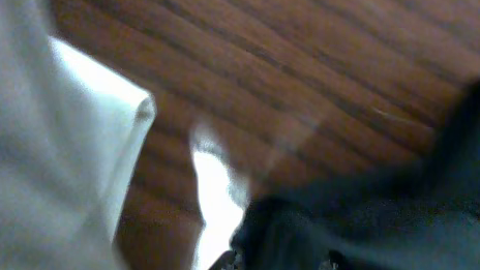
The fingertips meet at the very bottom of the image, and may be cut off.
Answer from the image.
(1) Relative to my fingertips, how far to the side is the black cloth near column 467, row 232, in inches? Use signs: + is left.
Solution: -2.4
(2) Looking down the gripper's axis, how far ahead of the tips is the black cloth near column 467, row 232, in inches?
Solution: 0.5
